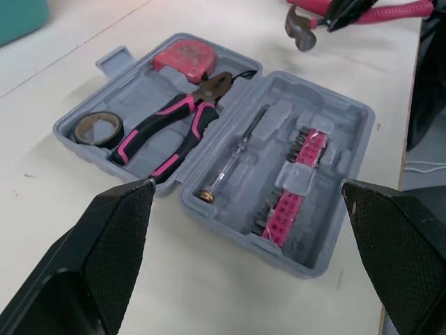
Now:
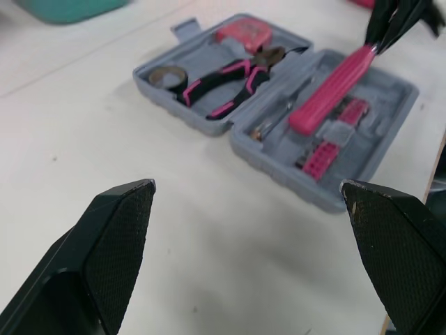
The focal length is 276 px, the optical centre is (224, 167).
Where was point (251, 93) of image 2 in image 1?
[198, 138]
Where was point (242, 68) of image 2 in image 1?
[186, 105]
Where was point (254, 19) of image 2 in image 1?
[195, 40]
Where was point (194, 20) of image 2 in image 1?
[123, 50]
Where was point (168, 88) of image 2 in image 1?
[100, 144]
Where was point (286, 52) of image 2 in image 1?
[233, 78]
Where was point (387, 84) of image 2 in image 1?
[343, 107]
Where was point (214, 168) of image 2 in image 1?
[164, 241]
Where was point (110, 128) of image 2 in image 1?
[31, 204]
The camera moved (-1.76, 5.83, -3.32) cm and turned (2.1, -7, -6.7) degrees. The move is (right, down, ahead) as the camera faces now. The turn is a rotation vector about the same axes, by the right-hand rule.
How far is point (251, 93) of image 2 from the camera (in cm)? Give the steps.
Match in image 1: (198, 138)
Lens distortion: small
Corrected for the turn = (198, 138) rotated by (-2.1, 7, 6.7) degrees = (235, 147)
Shift in y = 147 - 93 = 54 px
Pixels from centre = 147 - 167 = -20 px
Depth = (focal length * move down - pixels from centre * move ahead) / shift = (276 * 5.83 - (-20) * (-3.32)) / 54 = (1609.08 - 66.4) / 54 = 1542.68 / 54 = 28.6 cm
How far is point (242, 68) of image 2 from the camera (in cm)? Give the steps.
Match in image 1: (186, 105)
Lens distortion: small
Corrected for the turn = (186, 105) rotated by (-2.1, 7, 6.7) degrees = (227, 114)
Shift in y = 114 - 68 = 46 px
Pixels from centre = 114 - 167 = -53 px
Depth = (focal length * move down - pixels from centre * move ahead) / shift = (276 * 5.83 - (-53) * (-3.32)) / 46 = (1609.08 - 175.96) / 46 = 1433.12 / 46 = 31.2 cm
